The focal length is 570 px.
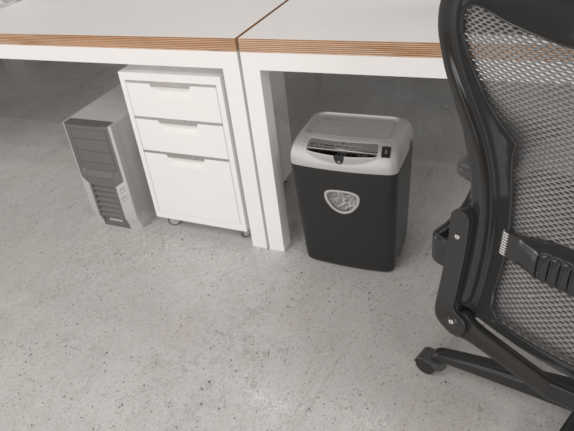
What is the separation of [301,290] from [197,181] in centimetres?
53

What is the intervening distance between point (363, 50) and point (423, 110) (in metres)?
1.42

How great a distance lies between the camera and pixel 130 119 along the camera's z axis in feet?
6.76

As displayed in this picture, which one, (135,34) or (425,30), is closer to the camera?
(425,30)

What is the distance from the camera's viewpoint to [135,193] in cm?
216

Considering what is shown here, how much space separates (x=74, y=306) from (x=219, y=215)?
1.87ft

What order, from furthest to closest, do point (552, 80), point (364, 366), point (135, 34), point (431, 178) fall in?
1. point (431, 178)
2. point (135, 34)
3. point (364, 366)
4. point (552, 80)

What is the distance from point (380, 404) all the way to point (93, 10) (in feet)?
5.50

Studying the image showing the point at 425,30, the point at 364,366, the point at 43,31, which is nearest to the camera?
the point at 425,30

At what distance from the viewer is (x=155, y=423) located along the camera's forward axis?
4.94ft

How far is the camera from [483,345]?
41.9 inches

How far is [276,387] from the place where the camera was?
5.12 ft

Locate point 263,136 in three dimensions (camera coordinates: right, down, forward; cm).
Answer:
(-7, -25, 177)

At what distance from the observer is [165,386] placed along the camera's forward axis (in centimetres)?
160

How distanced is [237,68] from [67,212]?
3.77 feet

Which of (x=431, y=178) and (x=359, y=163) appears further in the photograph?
(x=431, y=178)

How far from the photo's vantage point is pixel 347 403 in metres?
1.50

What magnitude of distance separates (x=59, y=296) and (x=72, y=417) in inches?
20.7

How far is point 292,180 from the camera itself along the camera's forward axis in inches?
94.9

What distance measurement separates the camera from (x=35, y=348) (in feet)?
5.79

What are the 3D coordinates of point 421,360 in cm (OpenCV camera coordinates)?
(35, 38, 153)

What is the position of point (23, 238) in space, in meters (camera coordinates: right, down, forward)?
(-1.05, 0.09, 2.27)

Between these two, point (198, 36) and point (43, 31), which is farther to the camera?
point (43, 31)
